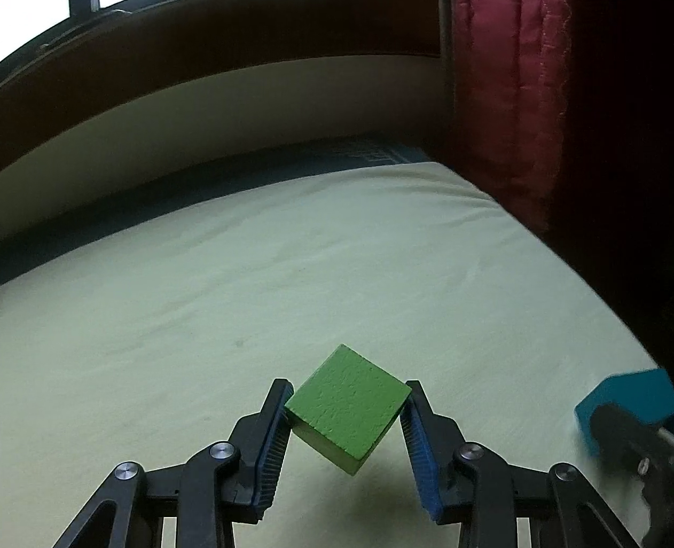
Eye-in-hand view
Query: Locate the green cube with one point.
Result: (348, 415)
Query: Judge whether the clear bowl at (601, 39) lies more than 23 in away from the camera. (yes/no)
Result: no clear bowl visible
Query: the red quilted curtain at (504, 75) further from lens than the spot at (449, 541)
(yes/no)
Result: yes
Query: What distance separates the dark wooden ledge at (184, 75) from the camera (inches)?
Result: 11.8
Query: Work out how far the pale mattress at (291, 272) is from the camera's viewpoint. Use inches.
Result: 8.7
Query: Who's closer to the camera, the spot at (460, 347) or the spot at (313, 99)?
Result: spot at (460, 347)
